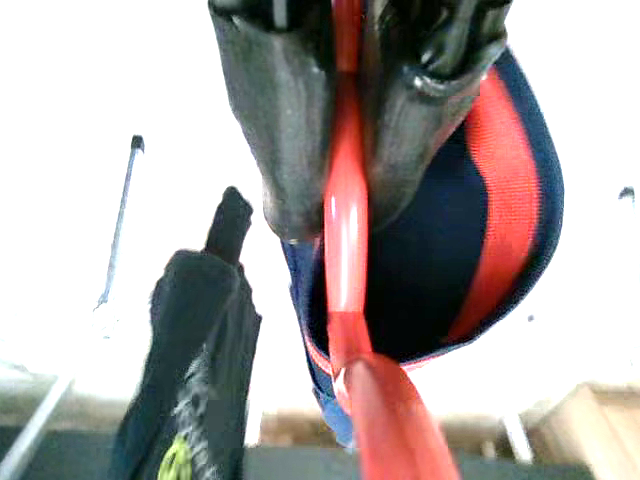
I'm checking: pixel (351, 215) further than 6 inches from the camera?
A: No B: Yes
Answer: A: No
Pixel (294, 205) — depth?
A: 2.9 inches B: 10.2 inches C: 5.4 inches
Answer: A: 2.9 inches
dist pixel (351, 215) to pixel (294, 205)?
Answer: 0.4 inches
